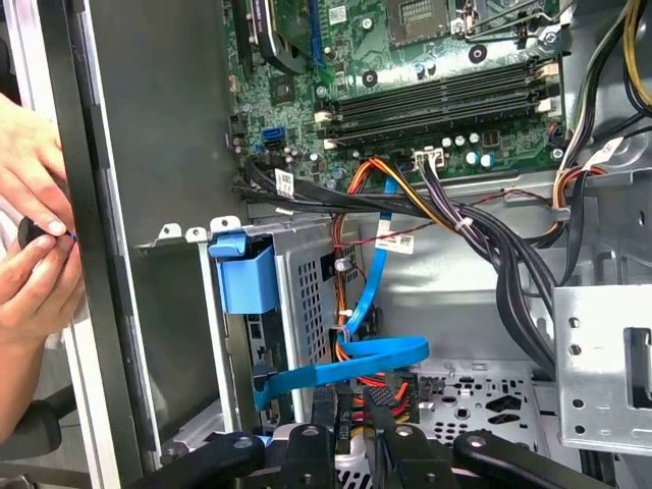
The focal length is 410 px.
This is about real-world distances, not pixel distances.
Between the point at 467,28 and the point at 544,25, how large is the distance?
47mm

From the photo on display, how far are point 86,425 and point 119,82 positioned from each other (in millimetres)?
456

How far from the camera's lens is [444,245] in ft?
1.018

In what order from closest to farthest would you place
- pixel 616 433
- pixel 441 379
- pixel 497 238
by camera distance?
1. pixel 616 433
2. pixel 497 238
3. pixel 441 379

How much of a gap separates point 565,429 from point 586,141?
0.182m

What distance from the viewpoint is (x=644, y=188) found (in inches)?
5.64

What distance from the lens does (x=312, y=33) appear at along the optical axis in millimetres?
296

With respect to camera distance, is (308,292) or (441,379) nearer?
(308,292)

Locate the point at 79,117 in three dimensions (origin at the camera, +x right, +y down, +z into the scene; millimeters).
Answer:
(-120, -65, 197)

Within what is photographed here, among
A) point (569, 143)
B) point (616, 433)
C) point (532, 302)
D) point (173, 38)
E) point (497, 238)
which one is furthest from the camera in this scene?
point (173, 38)

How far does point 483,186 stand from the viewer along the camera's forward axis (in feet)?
0.928

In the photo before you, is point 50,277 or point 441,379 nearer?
point 441,379

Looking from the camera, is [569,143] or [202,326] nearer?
[569,143]

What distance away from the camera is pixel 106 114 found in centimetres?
20.0

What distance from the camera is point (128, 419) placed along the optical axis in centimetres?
21.1

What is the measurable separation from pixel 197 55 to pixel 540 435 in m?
0.335

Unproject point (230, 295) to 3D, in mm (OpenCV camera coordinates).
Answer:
(-45, 23, 197)

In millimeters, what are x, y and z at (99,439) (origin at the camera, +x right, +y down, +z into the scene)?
(-274, 233, 489)

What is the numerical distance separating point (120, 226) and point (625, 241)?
0.763 ft

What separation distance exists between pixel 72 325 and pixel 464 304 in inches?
17.54

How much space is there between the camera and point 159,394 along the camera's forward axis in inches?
8.72

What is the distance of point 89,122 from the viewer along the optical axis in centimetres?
19.9

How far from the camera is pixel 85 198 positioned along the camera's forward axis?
20.2 centimetres
